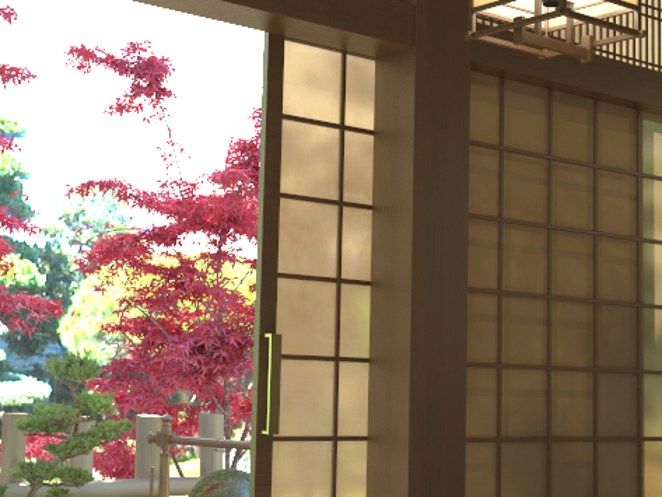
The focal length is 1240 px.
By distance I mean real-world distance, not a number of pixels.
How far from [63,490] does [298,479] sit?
202 cm

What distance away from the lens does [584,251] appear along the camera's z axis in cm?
464

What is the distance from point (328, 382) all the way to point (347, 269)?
37 centimetres

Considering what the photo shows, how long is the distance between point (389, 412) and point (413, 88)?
1029 mm

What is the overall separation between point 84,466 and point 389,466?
275cm

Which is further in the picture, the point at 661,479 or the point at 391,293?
the point at 661,479

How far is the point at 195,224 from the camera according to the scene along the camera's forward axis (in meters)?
7.85

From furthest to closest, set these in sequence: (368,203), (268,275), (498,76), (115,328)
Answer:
(115,328)
(498,76)
(368,203)
(268,275)

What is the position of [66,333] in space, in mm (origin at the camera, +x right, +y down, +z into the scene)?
(-2151, 697, 9966)

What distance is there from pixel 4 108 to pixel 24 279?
140 centimetres

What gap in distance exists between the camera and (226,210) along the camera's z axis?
24.9 ft

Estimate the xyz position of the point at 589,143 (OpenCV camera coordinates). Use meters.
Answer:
(0.95, -0.39, 4.70)

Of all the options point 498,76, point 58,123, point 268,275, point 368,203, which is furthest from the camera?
point 58,123

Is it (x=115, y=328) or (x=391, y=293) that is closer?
(x=391, y=293)

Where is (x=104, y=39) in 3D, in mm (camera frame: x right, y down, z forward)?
(-1908, -1758, 10303)

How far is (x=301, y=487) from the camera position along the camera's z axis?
3.86 meters

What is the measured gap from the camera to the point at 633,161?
16.0 feet

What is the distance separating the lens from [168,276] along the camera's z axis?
845 centimetres

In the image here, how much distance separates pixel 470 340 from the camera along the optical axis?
4.23 metres

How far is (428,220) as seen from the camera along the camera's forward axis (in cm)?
400

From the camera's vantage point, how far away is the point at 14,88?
990 centimetres

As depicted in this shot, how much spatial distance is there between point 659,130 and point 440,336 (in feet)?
5.07
